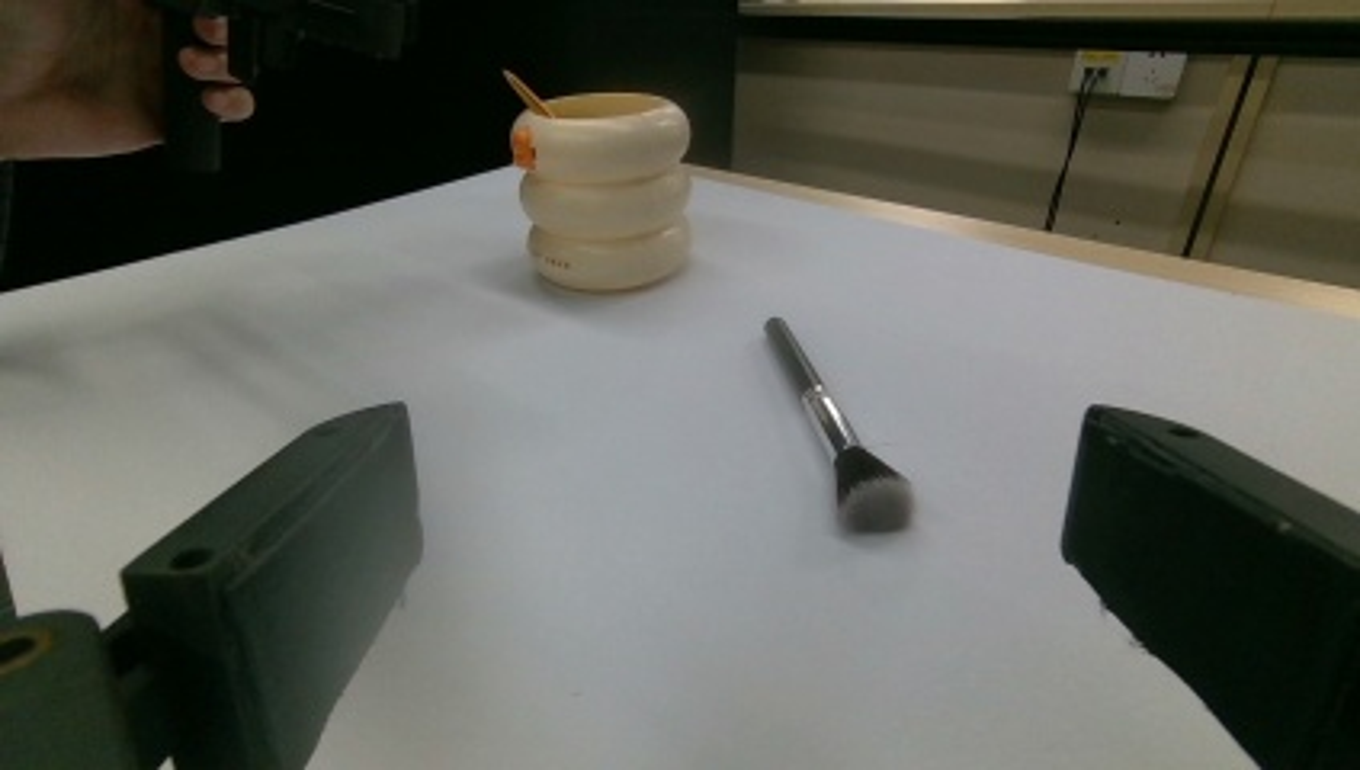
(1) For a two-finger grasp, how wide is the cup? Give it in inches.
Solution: ~3.8 inches.
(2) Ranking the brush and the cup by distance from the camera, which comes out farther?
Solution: The cup.
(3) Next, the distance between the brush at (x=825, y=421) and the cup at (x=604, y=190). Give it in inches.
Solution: ~7.4 inches.
